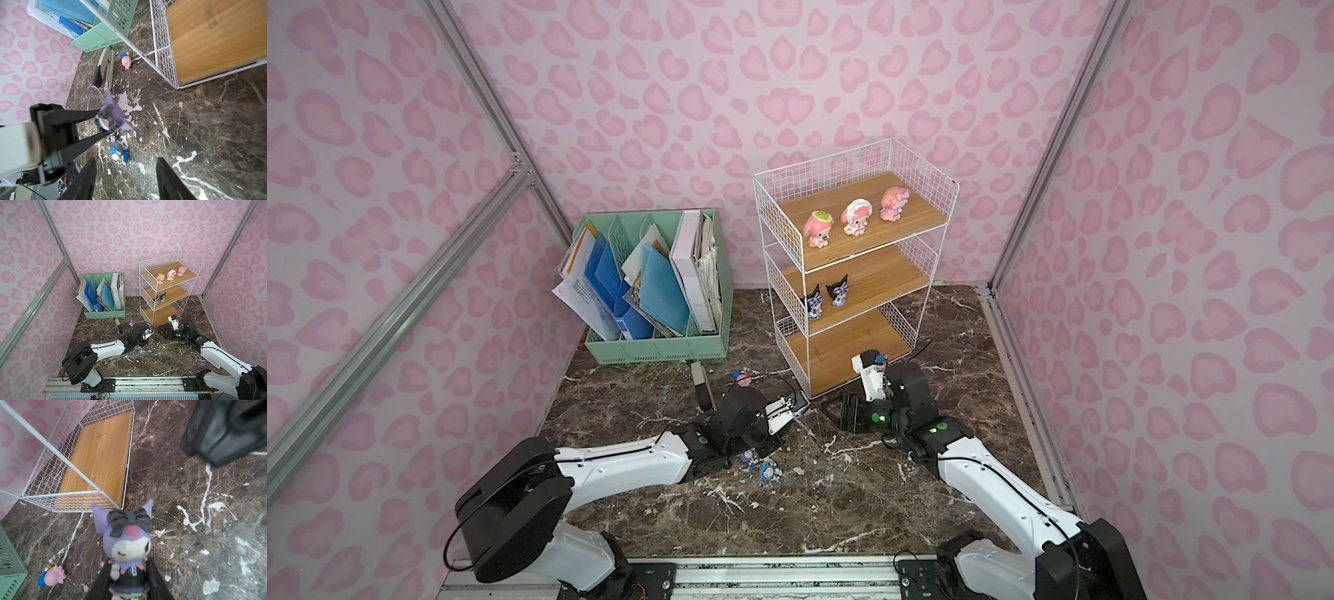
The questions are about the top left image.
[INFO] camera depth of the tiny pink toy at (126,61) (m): 0.317
